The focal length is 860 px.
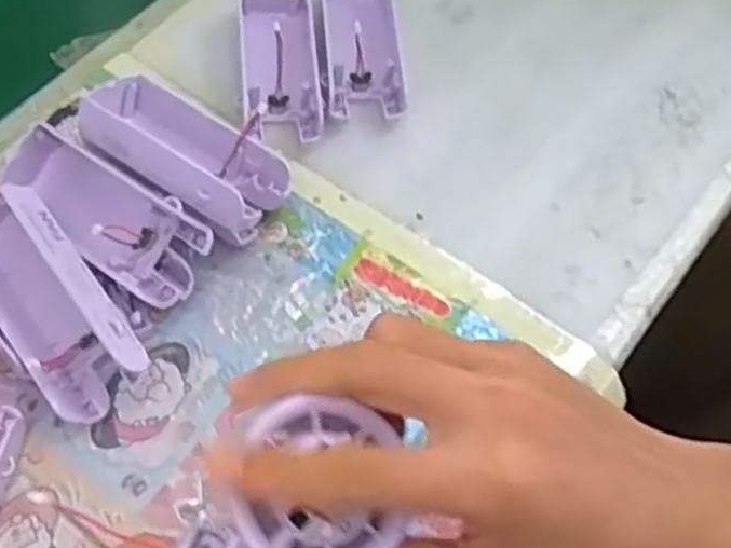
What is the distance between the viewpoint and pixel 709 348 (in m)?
0.93

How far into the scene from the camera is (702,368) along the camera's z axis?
0.94 metres

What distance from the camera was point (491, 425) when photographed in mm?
263

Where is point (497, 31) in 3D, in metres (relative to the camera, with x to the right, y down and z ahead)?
(0.080, -0.150, 0.545)

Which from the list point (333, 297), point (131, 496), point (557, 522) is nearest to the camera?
point (557, 522)

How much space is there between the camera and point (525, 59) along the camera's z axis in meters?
0.54

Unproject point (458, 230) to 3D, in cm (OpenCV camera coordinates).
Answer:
(4.9, -2.4, 47.6)

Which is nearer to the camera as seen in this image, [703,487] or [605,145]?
[703,487]

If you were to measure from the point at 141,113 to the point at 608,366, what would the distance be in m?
0.28

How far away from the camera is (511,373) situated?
28.2 cm

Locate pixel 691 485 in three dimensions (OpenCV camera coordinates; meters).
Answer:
(0.100, 0.066, 0.287)

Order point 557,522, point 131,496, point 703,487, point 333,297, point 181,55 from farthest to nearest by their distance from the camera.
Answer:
point 181,55, point 333,297, point 131,496, point 703,487, point 557,522

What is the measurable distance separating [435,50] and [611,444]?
31.5cm

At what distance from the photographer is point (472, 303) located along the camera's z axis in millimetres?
456

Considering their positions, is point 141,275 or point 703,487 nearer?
point 703,487

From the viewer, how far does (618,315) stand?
0.47 m

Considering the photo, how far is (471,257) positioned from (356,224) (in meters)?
0.06

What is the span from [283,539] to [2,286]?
0.21 metres

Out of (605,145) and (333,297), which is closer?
(333,297)

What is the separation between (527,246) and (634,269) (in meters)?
0.06

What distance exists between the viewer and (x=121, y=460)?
1.285ft

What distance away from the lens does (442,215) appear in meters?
0.48

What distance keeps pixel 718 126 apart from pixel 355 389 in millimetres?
355
